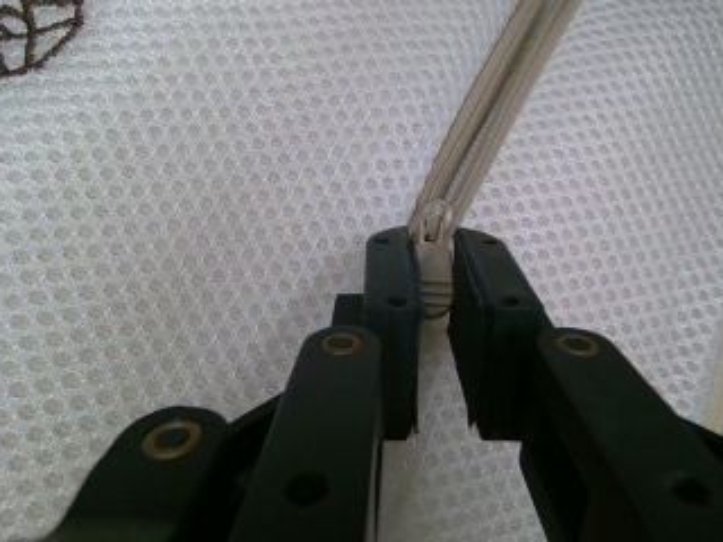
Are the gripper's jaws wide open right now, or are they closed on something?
The jaws are nearly closed, with the zipper pull between them.
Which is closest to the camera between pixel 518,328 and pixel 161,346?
The nearer one is pixel 518,328.
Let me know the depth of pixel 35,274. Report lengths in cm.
Somewhere near 11.2 centimetres.
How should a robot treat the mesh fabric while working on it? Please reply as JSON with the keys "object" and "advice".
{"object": "white mesh fabric", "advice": "Handle it gently and avoid snagging the holes or tugging hard, since the soft material can stretch or bunch up."}
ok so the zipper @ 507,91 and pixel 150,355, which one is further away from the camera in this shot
It would be the zipper @ 507,91.
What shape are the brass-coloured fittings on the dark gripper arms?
They are round and ring-shaped.
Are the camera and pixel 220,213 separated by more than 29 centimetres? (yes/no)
no
